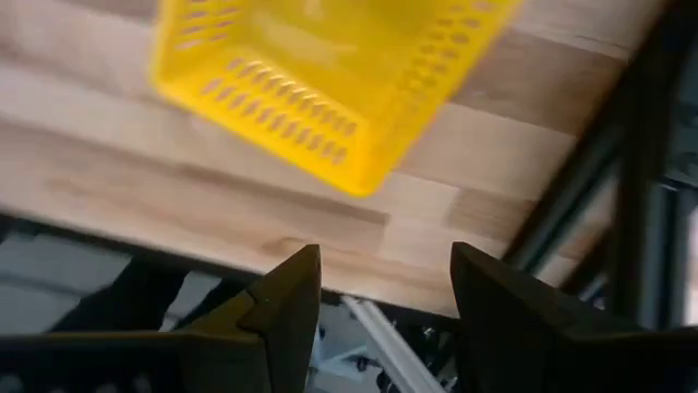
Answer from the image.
**Question:** Need the closer of the spot at column 323, row 211 and the spot at column 653, row 26 to the camera.
**Answer:** spot at column 653, row 26

**Question:** From the viewpoint of this shot, is the spot at column 570, row 335 under 4 centimeters away? True or false?
**Answer:** false

**Question:** Given 9 centimeters, is the spot at column 513, row 301 nearer the camera than that? True or false?
**Answer:** true

